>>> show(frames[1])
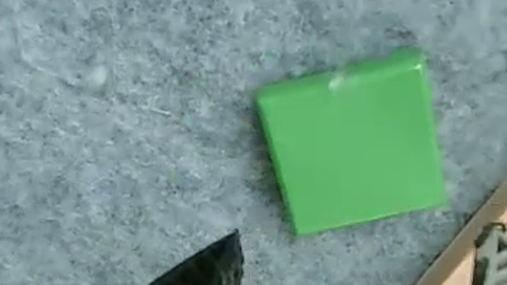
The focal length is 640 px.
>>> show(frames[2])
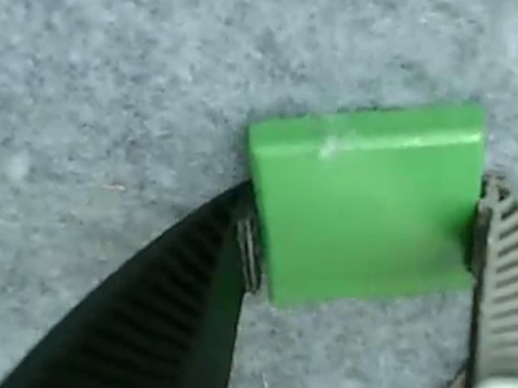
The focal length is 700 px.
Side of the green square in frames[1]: right.
